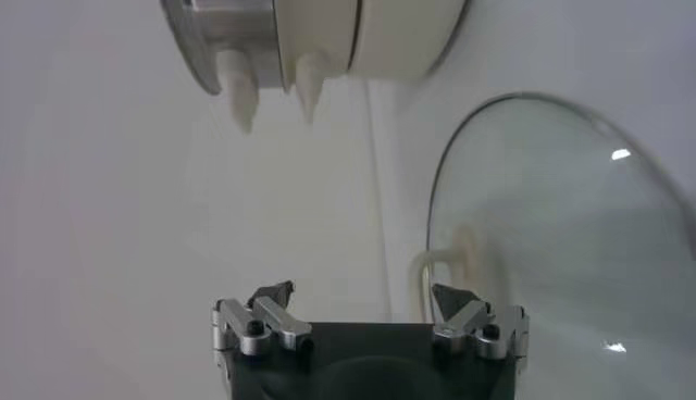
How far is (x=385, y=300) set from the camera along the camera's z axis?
60.8 centimetres

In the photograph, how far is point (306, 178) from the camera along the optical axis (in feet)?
2.034

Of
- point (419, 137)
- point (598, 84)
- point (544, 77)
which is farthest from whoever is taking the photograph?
point (419, 137)

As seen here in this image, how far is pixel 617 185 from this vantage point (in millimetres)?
176

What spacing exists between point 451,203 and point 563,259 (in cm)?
14.2

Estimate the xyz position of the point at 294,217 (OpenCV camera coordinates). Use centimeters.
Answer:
(-9.4, 2.8, 61.0)

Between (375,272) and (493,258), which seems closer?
(493,258)

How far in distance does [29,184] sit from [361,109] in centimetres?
55.8

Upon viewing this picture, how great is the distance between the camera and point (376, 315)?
604mm

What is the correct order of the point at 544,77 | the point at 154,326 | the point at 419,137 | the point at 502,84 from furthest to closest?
the point at 154,326 > the point at 419,137 > the point at 502,84 > the point at 544,77

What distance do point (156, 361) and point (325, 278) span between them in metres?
0.296

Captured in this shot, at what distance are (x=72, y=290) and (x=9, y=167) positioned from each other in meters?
0.221

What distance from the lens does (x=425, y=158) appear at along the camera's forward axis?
403 mm

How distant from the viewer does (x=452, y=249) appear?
0.353 m

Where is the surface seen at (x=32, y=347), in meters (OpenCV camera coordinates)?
(-0.489, 0.224, 0.546)

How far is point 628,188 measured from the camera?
0.558 feet

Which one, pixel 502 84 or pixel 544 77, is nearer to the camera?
pixel 544 77

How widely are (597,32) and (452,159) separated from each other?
0.553ft

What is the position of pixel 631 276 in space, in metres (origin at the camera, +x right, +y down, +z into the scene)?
(0.137, 0.037, 0.172)

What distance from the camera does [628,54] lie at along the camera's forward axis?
0.541 ft

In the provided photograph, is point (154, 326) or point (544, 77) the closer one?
point (544, 77)

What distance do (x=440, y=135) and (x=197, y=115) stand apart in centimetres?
44.1

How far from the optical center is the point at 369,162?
0.634m
